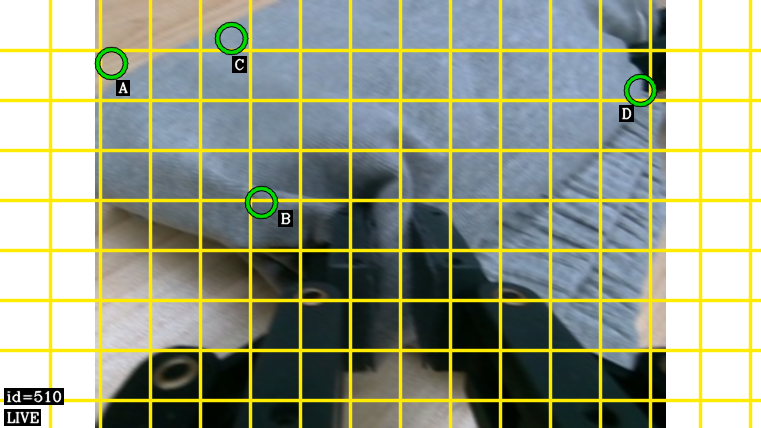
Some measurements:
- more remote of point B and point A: Point A.
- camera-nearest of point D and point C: Point C.
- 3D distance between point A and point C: 0.07 m.
